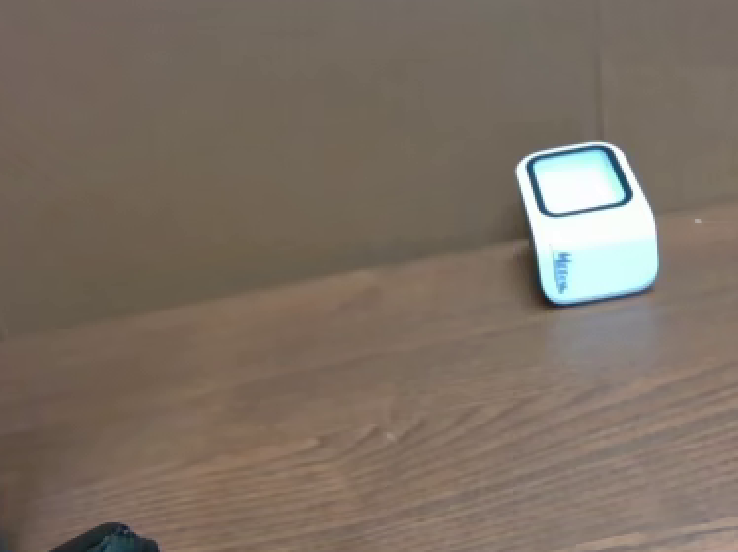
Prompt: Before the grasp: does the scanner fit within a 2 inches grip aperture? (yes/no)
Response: no

